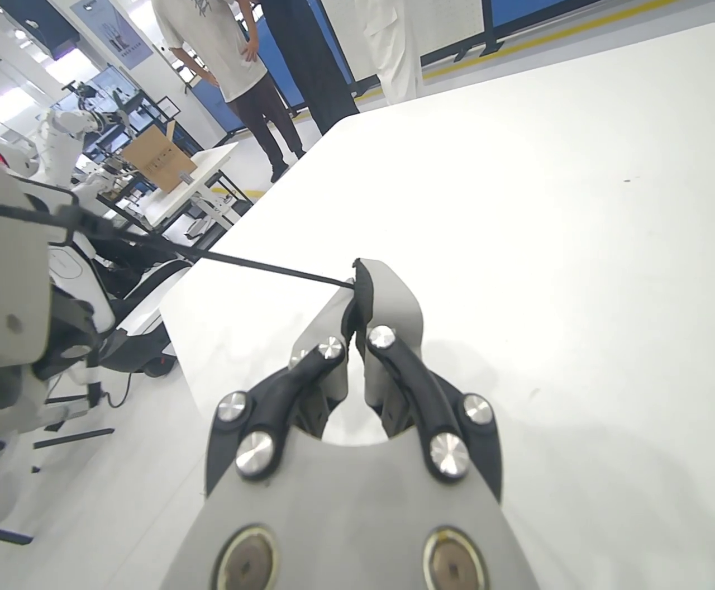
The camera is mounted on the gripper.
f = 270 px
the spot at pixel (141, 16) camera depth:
122.5 inches
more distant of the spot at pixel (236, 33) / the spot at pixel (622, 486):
The spot at pixel (236, 33)
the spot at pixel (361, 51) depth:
84.9 inches
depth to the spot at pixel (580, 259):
6.9 inches
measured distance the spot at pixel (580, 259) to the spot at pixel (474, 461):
7.0 inches
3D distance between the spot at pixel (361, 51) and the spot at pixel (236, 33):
43.5 inches
